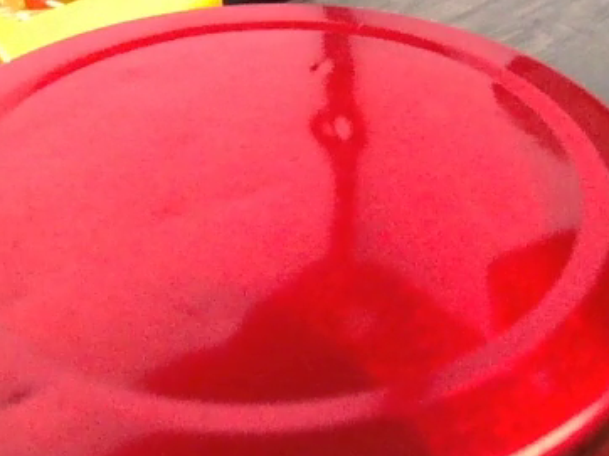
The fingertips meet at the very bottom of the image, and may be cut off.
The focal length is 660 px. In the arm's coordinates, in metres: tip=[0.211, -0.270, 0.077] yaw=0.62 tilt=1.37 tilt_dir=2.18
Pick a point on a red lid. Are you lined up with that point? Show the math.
Red lid: at (399, 276)
Going straight down, the gripper lands at: (333, 447)
Error right in the image ≈ 0.003 m
Error up in the image ≈ -0.020 m, ignoring height (the point only appears above the landing spot because of the viewpoint)
Image right, in the arm's axes = (cos(yaw), sin(yaw)) = (cos(0.62), sin(0.62)) = (0.814, 0.581)
Image up, in the arm's axes = (-sin(yaw), cos(yaw)) = (-0.581, 0.814)
Move = error right * image right + error up * image up = 0.003 * (0.814, 0.581) + (-0.020) * (-0.581, 0.814) = (0.014, -0.015) m
New position = tip + move = (0.211, -0.270) + (0.014, -0.015) = (0.225, -0.285) m
Distance to move = sqrt(0.014^2 + (-0.015)^2) = 0.021 m
Lined up (within 0.02 m)? 0.021 >= 0.02, so no
